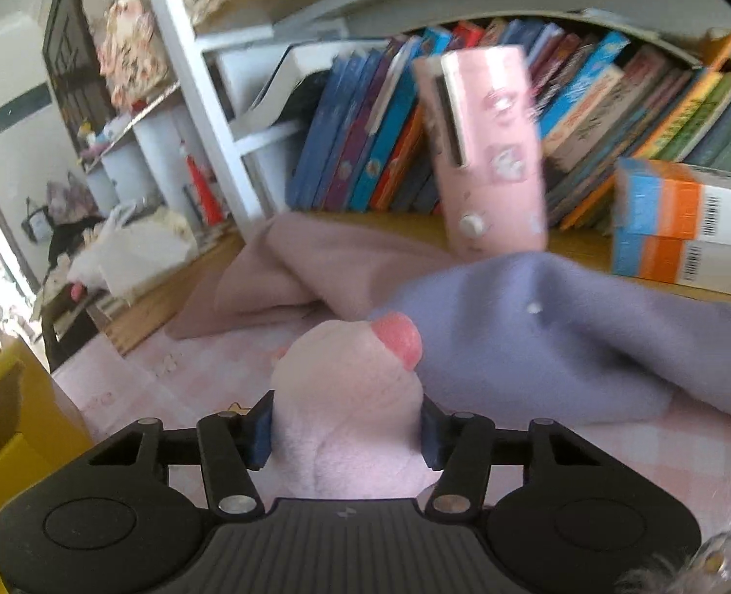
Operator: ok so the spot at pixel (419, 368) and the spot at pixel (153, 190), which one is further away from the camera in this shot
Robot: The spot at pixel (153, 190).
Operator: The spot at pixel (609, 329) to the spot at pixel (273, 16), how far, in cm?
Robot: 46.4cm.
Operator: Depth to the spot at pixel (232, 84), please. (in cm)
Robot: 37.7cm.
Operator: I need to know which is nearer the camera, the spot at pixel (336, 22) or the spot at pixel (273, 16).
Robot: The spot at pixel (273, 16).
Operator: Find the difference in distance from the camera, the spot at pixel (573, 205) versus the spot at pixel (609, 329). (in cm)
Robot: 9.9cm.
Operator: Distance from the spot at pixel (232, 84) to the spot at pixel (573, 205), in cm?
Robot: 40.4cm.
